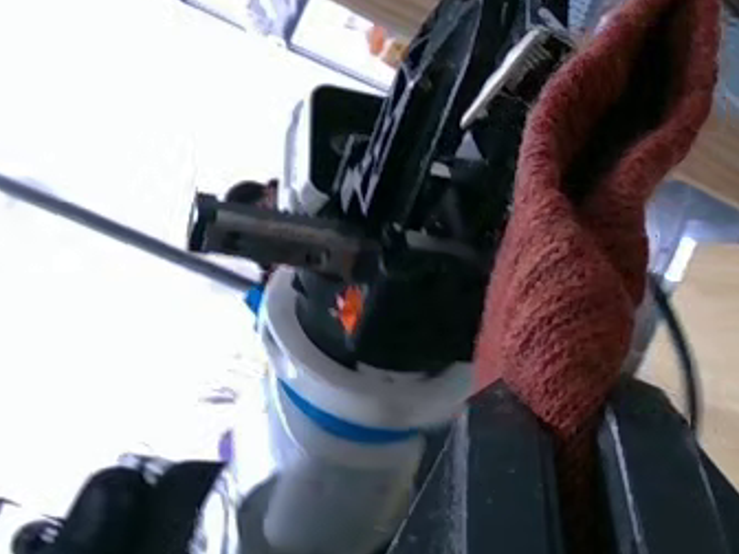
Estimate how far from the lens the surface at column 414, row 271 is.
215 mm
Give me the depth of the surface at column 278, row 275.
255 mm
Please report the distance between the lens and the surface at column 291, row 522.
290 mm
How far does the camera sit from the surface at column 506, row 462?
71 mm
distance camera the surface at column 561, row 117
97 mm
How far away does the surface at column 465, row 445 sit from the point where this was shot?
74 mm
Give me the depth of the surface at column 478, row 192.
210 mm
